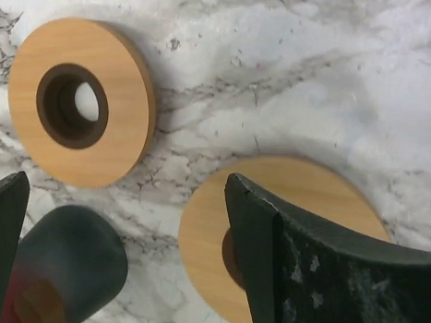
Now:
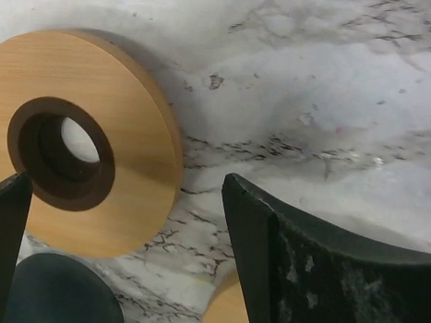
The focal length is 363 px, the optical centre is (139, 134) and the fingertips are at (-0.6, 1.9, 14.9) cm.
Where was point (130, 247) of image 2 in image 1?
[120, 173]
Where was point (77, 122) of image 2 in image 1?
[83, 79]
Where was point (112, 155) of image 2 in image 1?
[106, 101]
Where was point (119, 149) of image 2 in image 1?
[111, 95]
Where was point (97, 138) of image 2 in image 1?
[96, 89]
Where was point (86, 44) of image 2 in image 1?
[88, 25]
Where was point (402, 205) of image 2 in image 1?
[310, 115]
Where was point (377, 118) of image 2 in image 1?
[281, 52]
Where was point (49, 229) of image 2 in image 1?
[64, 168]
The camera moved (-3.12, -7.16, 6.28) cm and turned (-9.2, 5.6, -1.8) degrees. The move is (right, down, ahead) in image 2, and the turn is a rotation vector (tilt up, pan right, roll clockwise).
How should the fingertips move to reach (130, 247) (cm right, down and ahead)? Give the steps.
Same point in image 1: (120, 173)
Lens distortion: small
Without the rotation = (120, 173) rotated by (9.2, -5.6, 1.8) degrees = (84, 113)
Shift in y = 113 − 247 = -134 px
Pixels from centre = 113 − 134 = -21 px
Depth = (focal length × move down − pixels from centre × move ahead) ÷ shift = (363 × (-7.16) − (-21) × 6.28) ÷ (-134) = (-2599.08 − (-131.88)) ÷ (-134) = -2467.2 ÷ (-134) = 18.4 cm
Right of the camera = (x − centre x) × depth ÷ focal length = (130 − 139) × 18.4 ÷ 363 = -0.5 cm
Down from the camera = (y − centre y) × depth ÷ focal length = (247 − 134) × 18.4 ÷ 363 = 5.7 cm
Offset = (right, down, depth) − fingertips = (-0.5, 5.7, 18.4) − (-0.6, 1.9, 14.9) = (0.1, 3.8, 3.5) cm
Between the fingers? no
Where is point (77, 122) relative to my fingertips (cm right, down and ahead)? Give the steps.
Same point in image 1: (83, 79)
Lens distortion: small
Without the rotation = (83, 79) rotated by (9.2, -5.6, 1.8) degrees = (46, 13)
Shift in y = 13 − 122 = -109 px
Pixels from centre = 13 − 134 = -121 px
Depth = (focal length × move down − pixels from centre × move ahead) ÷ shift = (363 × (-7.16) − (-121) × 6.28) ÷ (-109) = (-2599.08 − (-759.88)) ÷ (-109) = -1839.2 ÷ (-109) = 16.9 cm
Right of the camera = (x − centre x) × depth ÷ focal length = (77 − 139) × 16.9 ÷ 363 = -2.9 cm
Down from the camera = (y − centre y) × depth ÷ focal length = (122 − 134) × 16.9 ÷ 363 = -0.6 cm
Offset = (right, down, depth) − fingertips = (-2.9, -0.6, 16.9) − (-0.6, 1.9, 14.9) = (-2.3, -2.5, 2.0) cm
Between the fingers? no
